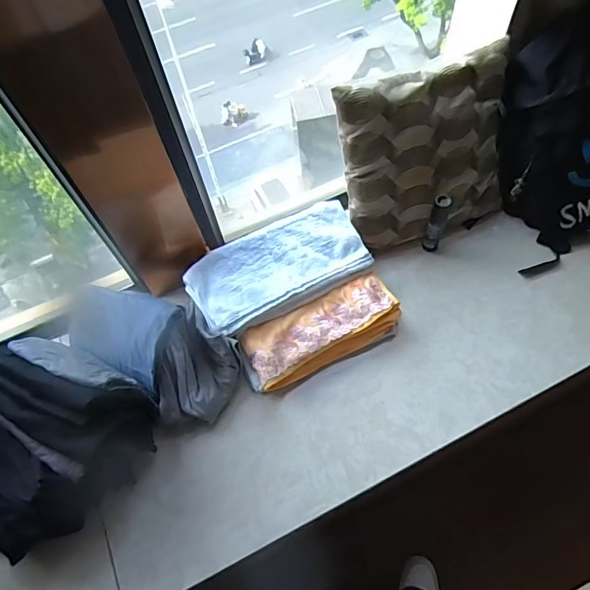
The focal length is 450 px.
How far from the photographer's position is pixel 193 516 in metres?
0.863

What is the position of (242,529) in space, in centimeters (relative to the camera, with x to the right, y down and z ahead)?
(-9.8, 43.8, 84.0)

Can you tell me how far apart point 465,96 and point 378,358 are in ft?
1.905

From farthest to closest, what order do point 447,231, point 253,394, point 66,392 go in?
1. point 447,231
2. point 253,394
3. point 66,392

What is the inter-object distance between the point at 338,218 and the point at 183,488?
0.663m

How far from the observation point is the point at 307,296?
990 mm

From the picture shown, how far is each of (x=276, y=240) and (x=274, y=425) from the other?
0.404 meters

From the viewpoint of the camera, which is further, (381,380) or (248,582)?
(248,582)

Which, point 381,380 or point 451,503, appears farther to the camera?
point 451,503

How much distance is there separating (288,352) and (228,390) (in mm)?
147

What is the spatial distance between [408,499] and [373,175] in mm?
838

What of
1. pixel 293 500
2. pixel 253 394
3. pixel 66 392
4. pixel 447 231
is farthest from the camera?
pixel 447 231

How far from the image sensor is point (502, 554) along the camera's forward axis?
1.097 meters

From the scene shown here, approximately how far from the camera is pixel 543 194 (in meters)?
1.039

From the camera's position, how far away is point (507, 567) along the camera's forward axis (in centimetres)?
108.9

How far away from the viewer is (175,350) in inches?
36.12

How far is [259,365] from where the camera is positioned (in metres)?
0.917

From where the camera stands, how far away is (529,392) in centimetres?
91.7

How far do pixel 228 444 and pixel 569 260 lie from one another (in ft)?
2.929

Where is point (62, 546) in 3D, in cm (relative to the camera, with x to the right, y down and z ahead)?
(-42.7, 46.3, 82.9)

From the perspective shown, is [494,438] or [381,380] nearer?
[381,380]

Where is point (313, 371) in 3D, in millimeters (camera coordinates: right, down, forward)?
(39, 161, 950)

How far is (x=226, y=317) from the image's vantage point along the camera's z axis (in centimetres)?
93.0
